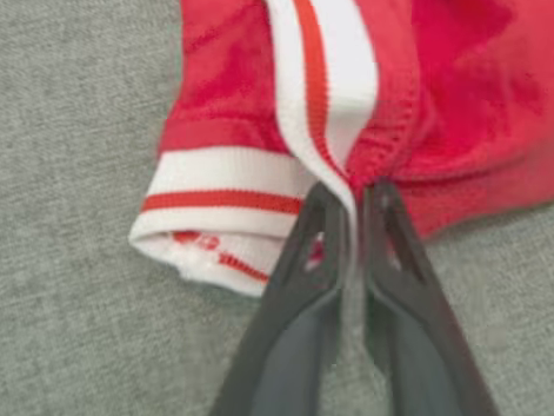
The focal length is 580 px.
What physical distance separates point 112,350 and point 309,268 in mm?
57

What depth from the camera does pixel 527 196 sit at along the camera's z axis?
0.120 meters

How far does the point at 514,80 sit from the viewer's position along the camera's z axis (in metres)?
0.102

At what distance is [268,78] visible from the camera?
0.365ft

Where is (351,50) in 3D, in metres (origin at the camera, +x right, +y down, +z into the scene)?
(0.013, -0.027, 0.097)

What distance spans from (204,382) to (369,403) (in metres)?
0.035

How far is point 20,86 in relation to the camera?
0.459ft

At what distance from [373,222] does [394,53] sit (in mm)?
31

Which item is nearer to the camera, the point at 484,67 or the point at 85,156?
the point at 484,67

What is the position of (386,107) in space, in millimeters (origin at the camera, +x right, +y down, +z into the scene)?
(19, -17, 98)

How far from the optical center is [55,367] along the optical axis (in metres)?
0.121

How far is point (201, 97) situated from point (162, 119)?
22 millimetres

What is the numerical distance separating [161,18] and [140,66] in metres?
0.015

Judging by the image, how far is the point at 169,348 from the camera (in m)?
0.123

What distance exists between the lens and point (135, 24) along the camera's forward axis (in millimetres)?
147

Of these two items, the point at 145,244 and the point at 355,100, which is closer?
the point at 355,100

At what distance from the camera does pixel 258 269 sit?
11.2 centimetres

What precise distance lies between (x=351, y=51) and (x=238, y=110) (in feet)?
0.093

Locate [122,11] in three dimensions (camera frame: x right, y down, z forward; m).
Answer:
(-0.039, -0.051, 0.149)

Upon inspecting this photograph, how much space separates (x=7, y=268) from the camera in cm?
12.6

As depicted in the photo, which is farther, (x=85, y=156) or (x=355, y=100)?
(x=85, y=156)
